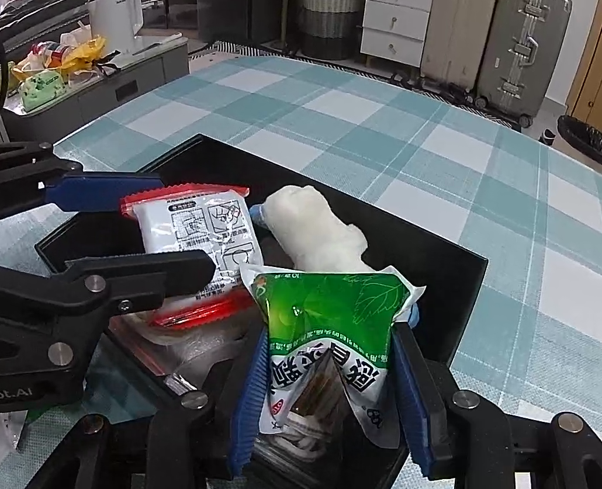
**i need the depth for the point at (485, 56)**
approximately 54.3in

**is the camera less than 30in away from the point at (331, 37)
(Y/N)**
N

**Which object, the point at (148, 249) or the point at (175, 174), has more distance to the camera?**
the point at (175, 174)

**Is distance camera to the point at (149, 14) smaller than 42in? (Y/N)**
N

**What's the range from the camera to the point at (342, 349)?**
approximately 4.1in

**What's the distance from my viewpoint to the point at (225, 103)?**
approximately 16.0in

